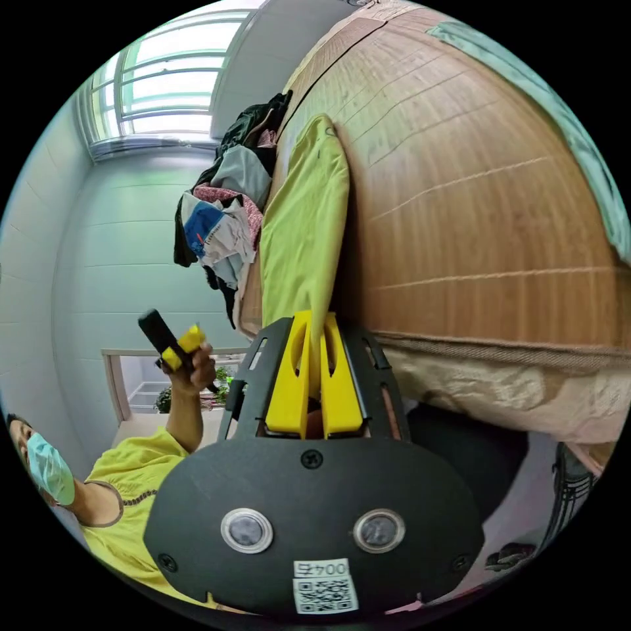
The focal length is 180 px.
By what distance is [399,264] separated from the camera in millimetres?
136

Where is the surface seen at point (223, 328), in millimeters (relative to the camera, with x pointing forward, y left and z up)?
(2085, 1163, -94)

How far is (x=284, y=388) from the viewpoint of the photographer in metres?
0.073

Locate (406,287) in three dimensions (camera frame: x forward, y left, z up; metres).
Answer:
(0.131, -0.069, 0.025)

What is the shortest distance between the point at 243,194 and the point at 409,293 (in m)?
0.760

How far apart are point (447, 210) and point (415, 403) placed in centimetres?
15.6

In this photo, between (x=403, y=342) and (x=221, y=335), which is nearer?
(x=403, y=342)

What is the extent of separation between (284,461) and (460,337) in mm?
114

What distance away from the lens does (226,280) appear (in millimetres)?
918

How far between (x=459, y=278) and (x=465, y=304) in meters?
0.017

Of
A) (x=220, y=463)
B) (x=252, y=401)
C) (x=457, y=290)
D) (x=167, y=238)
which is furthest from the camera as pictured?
(x=167, y=238)

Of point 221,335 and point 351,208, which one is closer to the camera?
point 351,208

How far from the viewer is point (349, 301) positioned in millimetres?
190

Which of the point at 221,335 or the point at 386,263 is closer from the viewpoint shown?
the point at 386,263

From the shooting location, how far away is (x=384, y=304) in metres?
0.150

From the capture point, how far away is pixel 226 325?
210.9 centimetres

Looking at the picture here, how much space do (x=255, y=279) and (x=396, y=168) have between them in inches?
23.13

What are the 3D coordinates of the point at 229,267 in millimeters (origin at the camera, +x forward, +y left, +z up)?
(861, 453, 275)

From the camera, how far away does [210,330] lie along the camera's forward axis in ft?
6.585

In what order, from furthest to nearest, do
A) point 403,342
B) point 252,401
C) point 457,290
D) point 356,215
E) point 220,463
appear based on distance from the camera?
point 356,215 → point 403,342 → point 457,290 → point 252,401 → point 220,463

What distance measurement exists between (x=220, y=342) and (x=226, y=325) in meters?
0.225

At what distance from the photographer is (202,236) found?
0.664 meters

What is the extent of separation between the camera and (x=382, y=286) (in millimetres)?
152
